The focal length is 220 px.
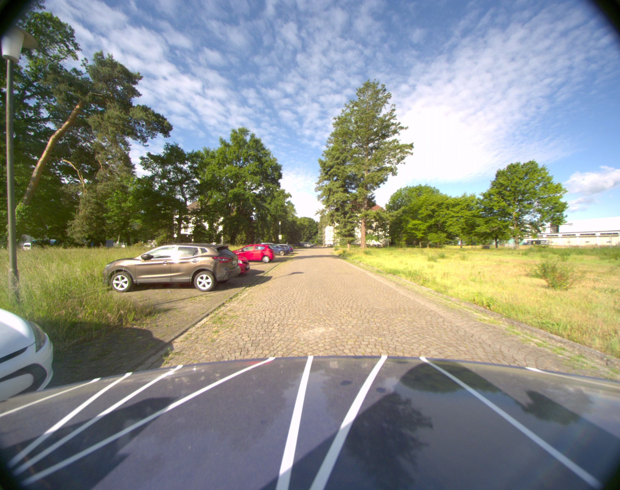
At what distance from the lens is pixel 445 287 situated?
717 cm

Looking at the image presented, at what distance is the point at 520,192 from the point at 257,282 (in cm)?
3317

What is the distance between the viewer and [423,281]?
28.0ft

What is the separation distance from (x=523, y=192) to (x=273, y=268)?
3113 cm

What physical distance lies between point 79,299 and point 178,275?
2519 mm

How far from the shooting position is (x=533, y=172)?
2599 centimetres

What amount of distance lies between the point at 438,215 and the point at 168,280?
45000 mm

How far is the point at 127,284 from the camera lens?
694cm

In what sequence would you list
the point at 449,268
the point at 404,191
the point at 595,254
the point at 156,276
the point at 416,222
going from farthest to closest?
1. the point at 404,191
2. the point at 416,222
3. the point at 595,254
4. the point at 449,268
5. the point at 156,276

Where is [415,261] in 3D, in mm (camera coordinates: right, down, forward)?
(7861, 1055, 16387)

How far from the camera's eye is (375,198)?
1600 inches

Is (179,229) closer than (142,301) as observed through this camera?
No

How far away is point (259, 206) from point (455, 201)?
1452 inches

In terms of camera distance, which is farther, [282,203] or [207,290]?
[282,203]

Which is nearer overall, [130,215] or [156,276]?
[156,276]

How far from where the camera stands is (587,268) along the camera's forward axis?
12.1 meters

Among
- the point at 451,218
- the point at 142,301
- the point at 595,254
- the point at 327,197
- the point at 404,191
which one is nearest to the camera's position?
the point at 142,301

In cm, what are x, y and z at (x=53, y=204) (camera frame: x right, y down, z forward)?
(-2942, -484, 2486)

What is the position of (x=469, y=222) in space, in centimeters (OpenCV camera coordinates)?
(2714, -420, 3726)

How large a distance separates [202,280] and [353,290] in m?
5.00

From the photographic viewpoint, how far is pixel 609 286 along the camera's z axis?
7539 mm

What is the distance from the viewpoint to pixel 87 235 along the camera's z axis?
70.7 feet

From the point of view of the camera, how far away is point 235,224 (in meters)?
44.2
